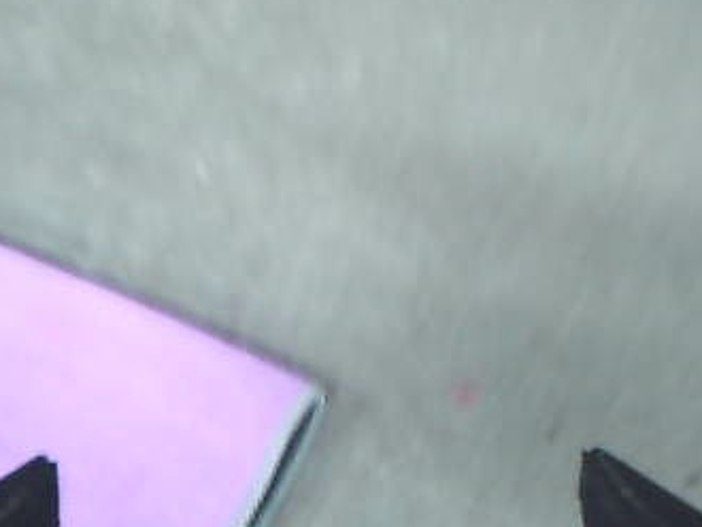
How far apart are the spot at (449, 330) and the spot at (256, 294) in real space, point to point?
3.3 inches
How far apart are the spot at (498, 294) and the spot at (371, 141) in real space, point to point?
3.6 inches
How far apart are the spot at (700, 477) and the spot at (143, 130) in real space, point to point?
11.1 inches
the depth at the spot at (188, 145)?
17.6 inches
How far away from the viewer does the spot at (256, 294) sit?
16.4 inches
Estimate depth: the spot at (449, 330).
15.7 inches
